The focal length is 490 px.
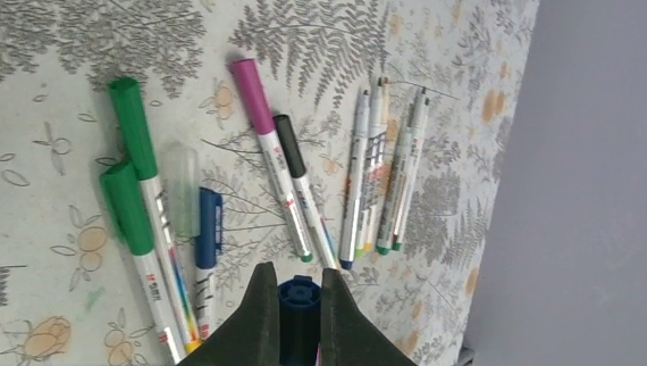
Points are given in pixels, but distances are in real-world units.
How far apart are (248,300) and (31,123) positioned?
0.402 ft

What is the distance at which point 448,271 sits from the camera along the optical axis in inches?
22.98

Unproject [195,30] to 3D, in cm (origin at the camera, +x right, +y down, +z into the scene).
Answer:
(-5.9, -7.0, 22.8)

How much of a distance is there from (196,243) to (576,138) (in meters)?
0.593

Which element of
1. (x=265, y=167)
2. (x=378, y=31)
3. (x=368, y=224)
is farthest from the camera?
(x=368, y=224)

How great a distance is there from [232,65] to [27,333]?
0.495ft

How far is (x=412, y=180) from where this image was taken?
42.7cm

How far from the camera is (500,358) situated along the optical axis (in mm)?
716

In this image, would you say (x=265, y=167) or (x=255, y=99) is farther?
(x=265, y=167)

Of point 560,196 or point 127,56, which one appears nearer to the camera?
point 127,56

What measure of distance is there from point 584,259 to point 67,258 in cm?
65.0

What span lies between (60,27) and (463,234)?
512 mm

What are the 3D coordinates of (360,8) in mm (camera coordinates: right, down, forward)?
(24, -115, 333)

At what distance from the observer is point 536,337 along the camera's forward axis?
2.249 ft

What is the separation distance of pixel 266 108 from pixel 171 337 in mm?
126

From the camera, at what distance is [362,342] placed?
85mm

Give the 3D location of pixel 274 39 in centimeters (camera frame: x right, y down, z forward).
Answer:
(-2.7, -7.8, 27.1)

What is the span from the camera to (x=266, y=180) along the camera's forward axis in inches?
11.32

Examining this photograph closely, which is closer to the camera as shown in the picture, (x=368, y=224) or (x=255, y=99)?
(x=255, y=99)

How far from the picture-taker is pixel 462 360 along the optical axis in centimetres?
70.5

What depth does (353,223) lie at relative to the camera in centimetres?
36.2

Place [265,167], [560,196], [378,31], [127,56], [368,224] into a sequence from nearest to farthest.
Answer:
[127,56] < [265,167] < [378,31] < [368,224] < [560,196]

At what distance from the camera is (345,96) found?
0.337 meters
